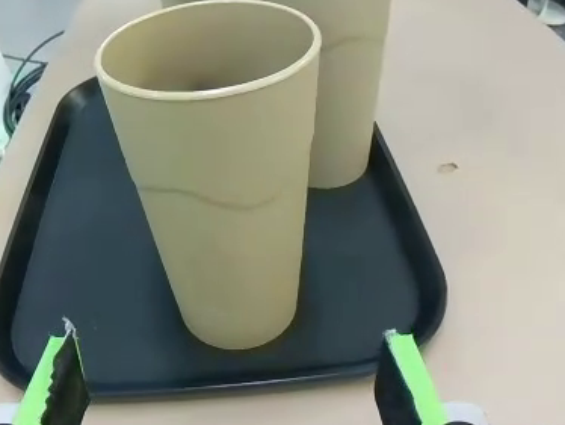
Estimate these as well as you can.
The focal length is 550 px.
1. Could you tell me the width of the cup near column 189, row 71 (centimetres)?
About 7.1cm, judging by the image.
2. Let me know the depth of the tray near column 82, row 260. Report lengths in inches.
Depth: 13.4in.
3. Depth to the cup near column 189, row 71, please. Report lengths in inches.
I'd say 9.7in.
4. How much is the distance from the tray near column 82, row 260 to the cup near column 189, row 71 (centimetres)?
The distance is about 15.4cm.
